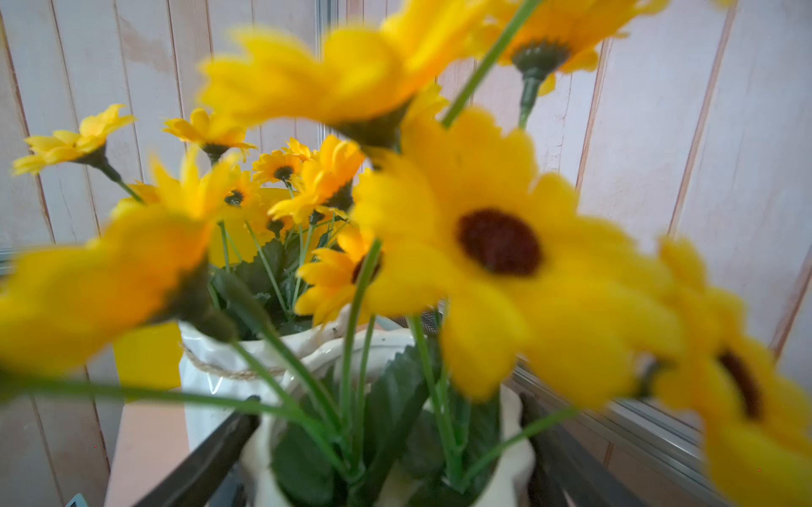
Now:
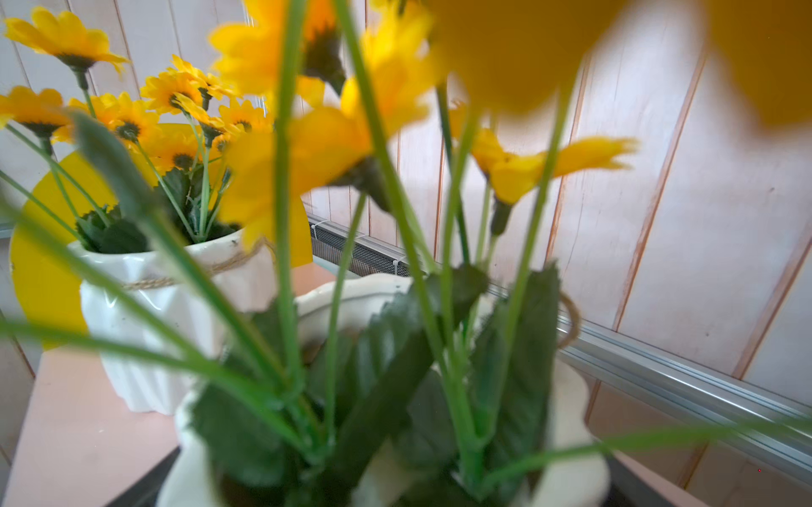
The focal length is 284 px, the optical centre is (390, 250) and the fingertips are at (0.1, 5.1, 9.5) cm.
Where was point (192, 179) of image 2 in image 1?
[287, 249]
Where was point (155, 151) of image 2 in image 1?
[253, 216]
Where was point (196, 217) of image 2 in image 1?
[289, 288]
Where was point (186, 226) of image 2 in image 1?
[278, 298]
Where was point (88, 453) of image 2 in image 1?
out of view
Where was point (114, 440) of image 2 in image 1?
out of view
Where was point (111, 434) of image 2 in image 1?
out of view
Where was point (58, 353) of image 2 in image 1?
[138, 405]
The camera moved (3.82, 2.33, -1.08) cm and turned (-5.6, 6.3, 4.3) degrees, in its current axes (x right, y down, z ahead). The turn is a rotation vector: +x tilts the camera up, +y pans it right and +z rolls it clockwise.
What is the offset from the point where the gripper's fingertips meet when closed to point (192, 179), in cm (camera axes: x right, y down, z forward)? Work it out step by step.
Same point in image 1: (287, 249)
Lens distortion: small
Corrected for the turn = (287, 249) rotated by (5.6, -6.3, -4.3) degrees = (249, 230)
Shift in x = 249 - 192 = 57 px
Pixels from centre = 249 - 390 = -141 px
Depth = (focal length * move right - pixels from centre * move ahead) / shift = (284 * 3.82 - (-141) * (-1.08)) / 57 = (1084.88 - 152.28) / 57 = 932.6 / 57 = 16.4 cm
Right of the camera: about -11.4 cm
Down from the camera: about -3.8 cm
Offset = (right, down, depth) - fingertips = (-11.4, -3.8, 16.4) - (0.1, 5.1, 9.5) = (-11.5, -8.9, 6.9) cm
Would closing now pinch that exact spot? no
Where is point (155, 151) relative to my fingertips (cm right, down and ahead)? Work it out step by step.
Same point in image 1: (253, 216)
Lens distortion: small
Corrected for the turn = (253, 216) rotated by (5.6, -6.3, -4.3) degrees = (206, 197)
Shift in x = 206 - 155 = 51 px
Pixels from centre = 206 - 390 = -184 px
Depth = (focal length * move right - pixels from centre * move ahead) / shift = (284 * 3.82 - (-184) * (-1.08)) / 51 = (1084.88 - 198.72) / 51 = 886.16 / 51 = 17.4 cm
Right of the camera: about -14.4 cm
Down from the camera: about -5.6 cm
Offset = (right, down, depth) - fingertips = (-14.4, -5.6, 17.4) - (0.1, 5.1, 9.5) = (-14.5, -10.7, 7.9) cm
Would closing now pinch that exact spot? no
